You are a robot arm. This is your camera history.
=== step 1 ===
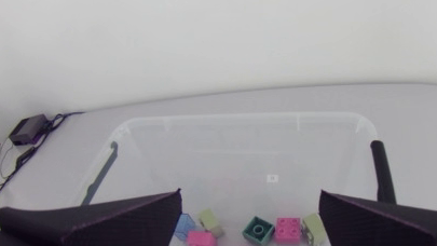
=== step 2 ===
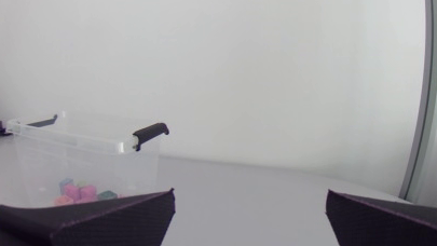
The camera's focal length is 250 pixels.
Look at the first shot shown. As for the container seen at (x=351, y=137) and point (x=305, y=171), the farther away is point (x=305, y=171).
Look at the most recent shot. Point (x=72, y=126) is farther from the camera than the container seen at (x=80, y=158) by 19 centimeters.
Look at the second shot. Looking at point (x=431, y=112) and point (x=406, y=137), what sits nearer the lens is point (x=431, y=112).
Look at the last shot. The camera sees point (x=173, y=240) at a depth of 37 centimeters.
